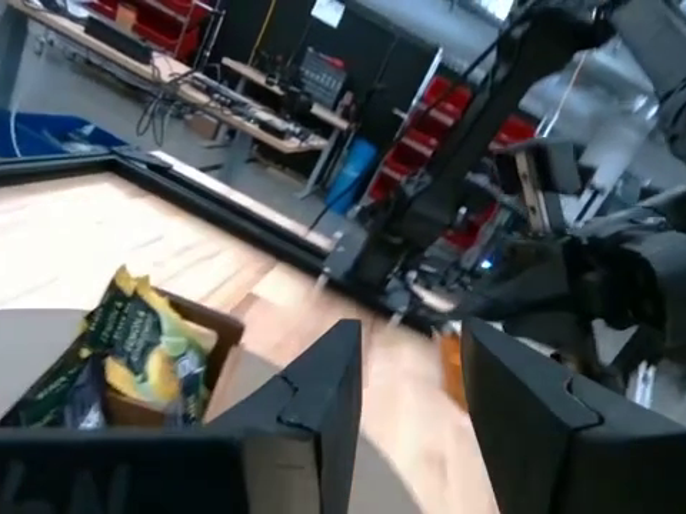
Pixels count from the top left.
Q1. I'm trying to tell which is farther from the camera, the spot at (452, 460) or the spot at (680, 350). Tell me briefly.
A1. The spot at (452, 460) is further.

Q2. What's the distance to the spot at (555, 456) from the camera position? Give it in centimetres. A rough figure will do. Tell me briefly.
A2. The spot at (555, 456) sits about 6 centimetres away.

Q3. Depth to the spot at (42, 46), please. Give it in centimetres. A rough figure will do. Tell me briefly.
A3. Estimated at 384 centimetres.

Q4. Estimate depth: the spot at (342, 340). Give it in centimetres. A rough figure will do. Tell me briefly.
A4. Around 9 centimetres.

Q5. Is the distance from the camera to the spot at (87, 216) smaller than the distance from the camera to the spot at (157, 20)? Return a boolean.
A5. True

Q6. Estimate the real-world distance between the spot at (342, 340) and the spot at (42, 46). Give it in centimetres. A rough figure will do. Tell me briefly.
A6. Roughly 477 centimetres in a straight line.

